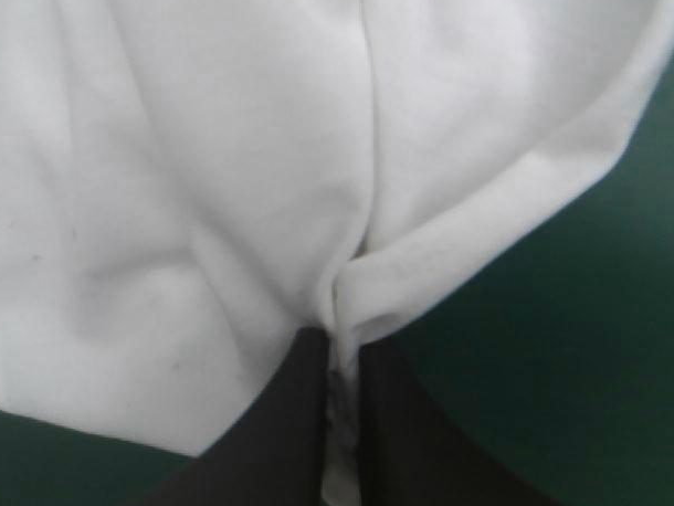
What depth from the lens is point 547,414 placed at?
0.119m

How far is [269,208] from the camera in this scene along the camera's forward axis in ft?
0.363

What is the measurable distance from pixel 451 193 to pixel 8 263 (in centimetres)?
10.3

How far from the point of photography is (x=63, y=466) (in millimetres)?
157

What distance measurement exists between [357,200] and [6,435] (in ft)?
0.407

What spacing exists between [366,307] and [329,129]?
36 millimetres

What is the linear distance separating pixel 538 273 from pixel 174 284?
78 mm

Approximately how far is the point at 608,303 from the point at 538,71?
0.046 m

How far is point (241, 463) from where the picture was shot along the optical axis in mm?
71

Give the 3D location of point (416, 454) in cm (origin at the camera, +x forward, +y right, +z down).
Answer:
(7.4, 1.0, 2.7)

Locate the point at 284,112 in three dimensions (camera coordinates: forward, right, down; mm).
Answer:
(105, -10, -27)

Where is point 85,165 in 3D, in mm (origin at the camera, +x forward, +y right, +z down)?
(115, -53, -19)

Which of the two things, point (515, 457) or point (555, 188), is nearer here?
point (555, 188)

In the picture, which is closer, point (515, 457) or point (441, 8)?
point (441, 8)

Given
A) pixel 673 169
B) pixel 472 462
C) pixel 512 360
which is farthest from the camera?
pixel 512 360

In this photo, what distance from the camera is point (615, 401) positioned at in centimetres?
11.4

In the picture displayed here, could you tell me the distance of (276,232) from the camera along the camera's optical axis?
0.367ft

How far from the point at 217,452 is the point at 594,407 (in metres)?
0.081

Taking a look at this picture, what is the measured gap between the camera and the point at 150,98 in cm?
10.8

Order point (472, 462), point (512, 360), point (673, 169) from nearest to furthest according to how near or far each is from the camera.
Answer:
point (472, 462)
point (673, 169)
point (512, 360)

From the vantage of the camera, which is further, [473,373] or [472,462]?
[473,373]

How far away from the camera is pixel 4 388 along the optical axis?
0.137 m

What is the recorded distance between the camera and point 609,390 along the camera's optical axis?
0.113m
